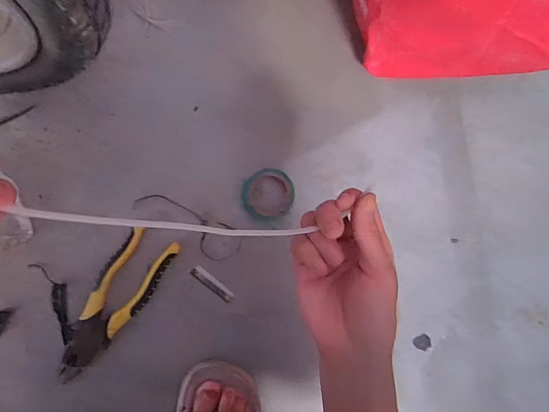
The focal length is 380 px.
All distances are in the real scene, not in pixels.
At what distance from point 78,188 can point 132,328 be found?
0.172 meters

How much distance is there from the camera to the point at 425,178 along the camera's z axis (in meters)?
0.521

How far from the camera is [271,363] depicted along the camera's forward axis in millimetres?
471

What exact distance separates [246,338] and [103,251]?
19.8 cm

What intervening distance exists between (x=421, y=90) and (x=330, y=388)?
1.322ft

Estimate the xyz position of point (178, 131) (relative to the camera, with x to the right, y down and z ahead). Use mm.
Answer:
(-114, -88, 441)

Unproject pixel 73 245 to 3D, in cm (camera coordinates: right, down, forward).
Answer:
(-22.6, 4.5, 40.5)

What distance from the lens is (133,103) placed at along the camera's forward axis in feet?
1.411

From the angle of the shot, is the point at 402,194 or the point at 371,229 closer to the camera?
the point at 371,229

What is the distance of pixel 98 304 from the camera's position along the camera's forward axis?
1.320ft

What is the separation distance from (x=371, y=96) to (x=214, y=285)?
1.030 feet

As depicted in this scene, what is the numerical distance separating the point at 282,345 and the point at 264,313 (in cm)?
4.6

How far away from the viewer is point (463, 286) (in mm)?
524

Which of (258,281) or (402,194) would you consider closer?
(258,281)

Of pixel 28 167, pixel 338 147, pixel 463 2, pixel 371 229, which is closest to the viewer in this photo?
pixel 371 229

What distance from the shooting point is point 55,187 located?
0.410 metres

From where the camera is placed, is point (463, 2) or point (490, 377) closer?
point (463, 2)

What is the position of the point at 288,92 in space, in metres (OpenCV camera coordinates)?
(0.017, -0.141, 0.474)

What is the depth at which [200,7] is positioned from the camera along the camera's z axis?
0.450 metres

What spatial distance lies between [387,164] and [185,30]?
30.3 cm

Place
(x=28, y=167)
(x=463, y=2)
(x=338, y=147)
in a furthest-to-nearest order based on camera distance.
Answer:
(x=338, y=147), (x=28, y=167), (x=463, y=2)

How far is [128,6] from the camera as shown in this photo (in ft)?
1.386

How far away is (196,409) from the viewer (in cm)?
41.1
